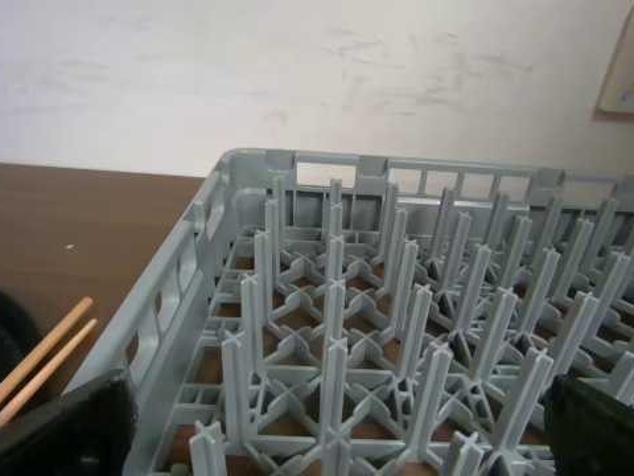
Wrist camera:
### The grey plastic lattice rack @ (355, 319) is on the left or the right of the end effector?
Right.

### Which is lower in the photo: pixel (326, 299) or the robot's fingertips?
The robot's fingertips.

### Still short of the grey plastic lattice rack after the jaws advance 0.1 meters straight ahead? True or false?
True.

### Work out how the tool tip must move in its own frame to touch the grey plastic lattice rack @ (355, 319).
Right 0.013 meters, down 0.143 meters, forward 0.229 meters.

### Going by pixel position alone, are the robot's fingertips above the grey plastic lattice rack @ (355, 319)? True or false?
False.

